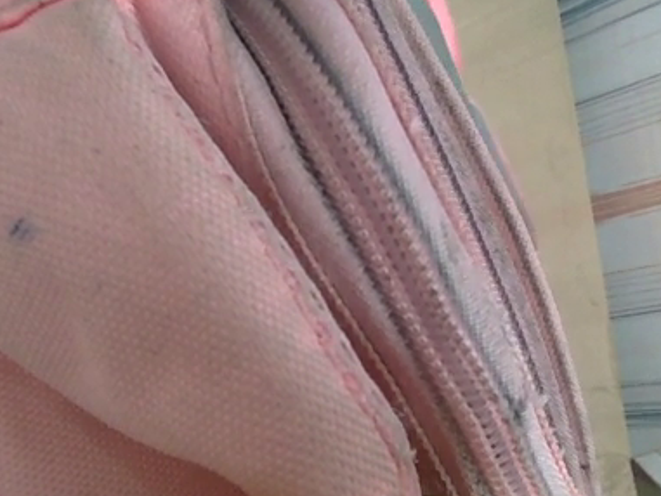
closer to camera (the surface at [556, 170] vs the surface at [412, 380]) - The surface at [412, 380].
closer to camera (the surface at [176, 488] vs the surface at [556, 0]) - The surface at [176, 488].
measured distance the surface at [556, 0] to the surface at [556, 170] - 8 inches.
